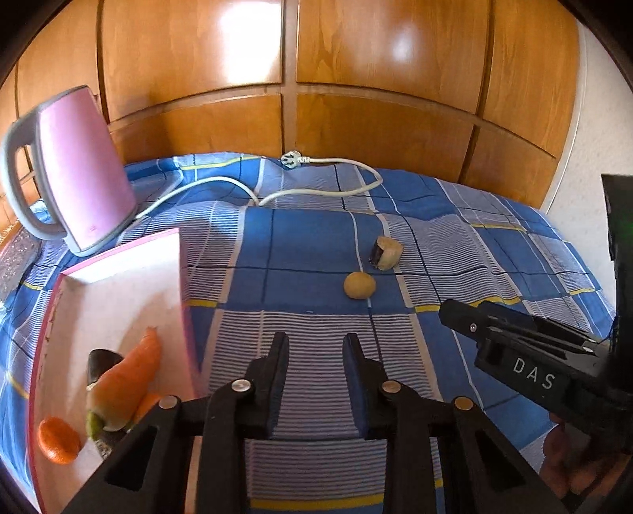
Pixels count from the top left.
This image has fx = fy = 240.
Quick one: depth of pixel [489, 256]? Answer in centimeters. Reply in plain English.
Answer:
The z-distance from the camera to pixel [489, 256] is 28.3 cm.
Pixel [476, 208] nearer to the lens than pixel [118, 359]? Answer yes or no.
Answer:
no
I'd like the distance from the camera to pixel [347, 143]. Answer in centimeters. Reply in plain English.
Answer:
The z-distance from the camera to pixel [347, 143] is 40.2 cm.
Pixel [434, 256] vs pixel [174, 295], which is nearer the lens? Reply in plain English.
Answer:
Measured from the camera, the closer of pixel [434, 256] and pixel [174, 295] is pixel [174, 295].
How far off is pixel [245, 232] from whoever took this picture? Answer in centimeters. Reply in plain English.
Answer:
Pixel [245, 232] lies at roughly 27.1 cm from the camera.
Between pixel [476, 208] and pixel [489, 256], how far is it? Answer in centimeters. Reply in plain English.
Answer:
Pixel [476, 208] lies at a distance from pixel [489, 256] of about 14.4 cm.
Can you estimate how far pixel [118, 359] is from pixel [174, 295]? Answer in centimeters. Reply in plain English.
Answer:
distance from pixel [174, 295] to pixel [118, 359] is roughly 8.5 cm
